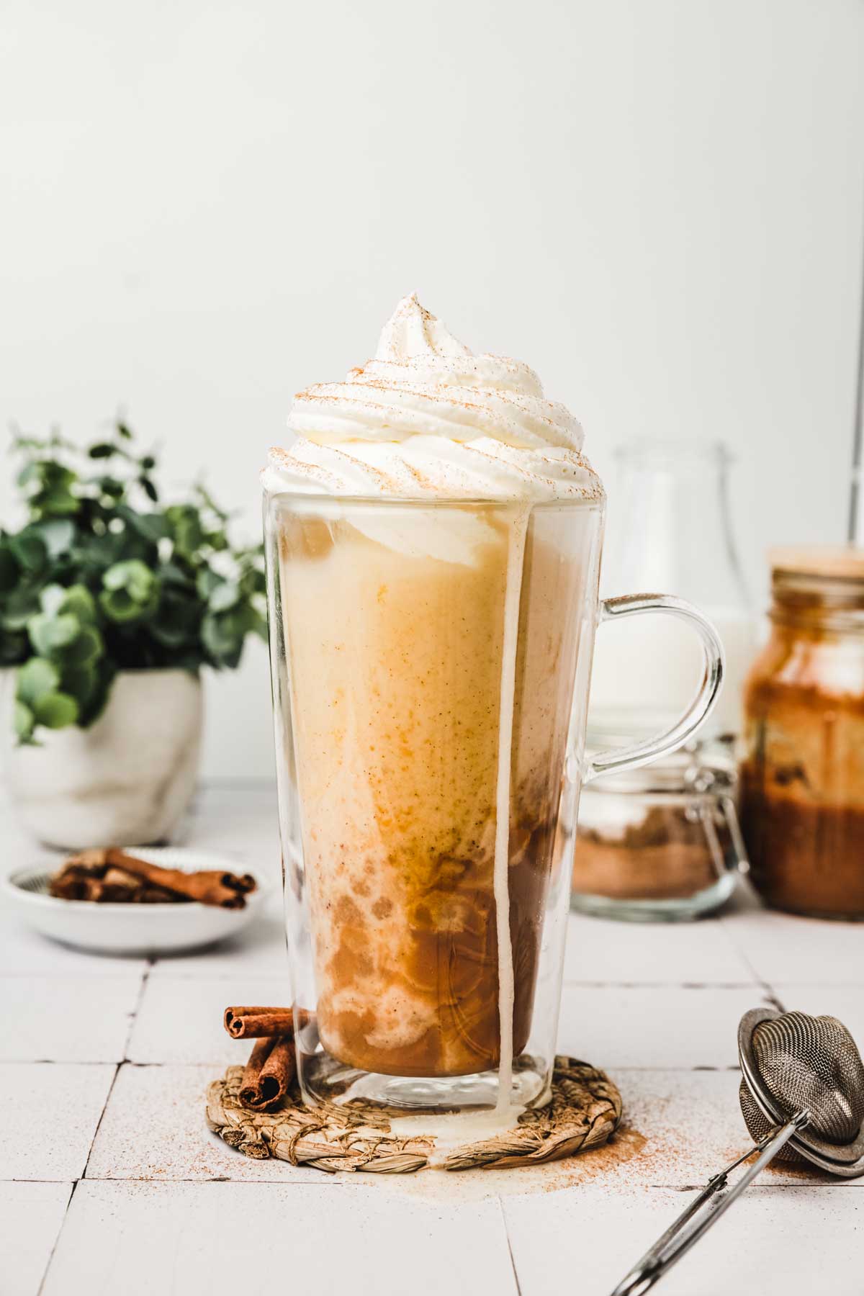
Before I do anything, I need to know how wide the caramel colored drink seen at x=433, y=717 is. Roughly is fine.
7 centimetres
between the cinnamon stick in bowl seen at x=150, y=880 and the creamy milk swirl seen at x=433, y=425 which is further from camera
the cinnamon stick in bowl
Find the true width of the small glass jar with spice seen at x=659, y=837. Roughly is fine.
7 centimetres
